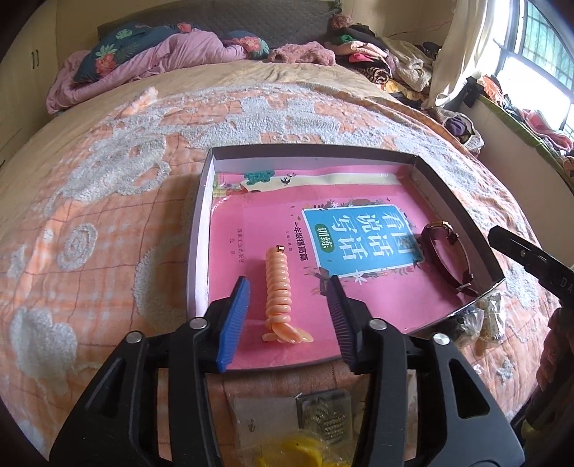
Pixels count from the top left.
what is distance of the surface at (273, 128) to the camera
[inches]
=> Maybe 14.4 inches.
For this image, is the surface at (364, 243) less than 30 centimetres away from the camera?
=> Yes.
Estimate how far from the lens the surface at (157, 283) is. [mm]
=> 163 millimetres or so.
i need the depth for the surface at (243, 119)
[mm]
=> About 384 millimetres from the camera.
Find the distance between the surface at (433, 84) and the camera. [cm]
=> Roughly 109.5 centimetres.
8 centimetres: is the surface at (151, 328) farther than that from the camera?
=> Yes.
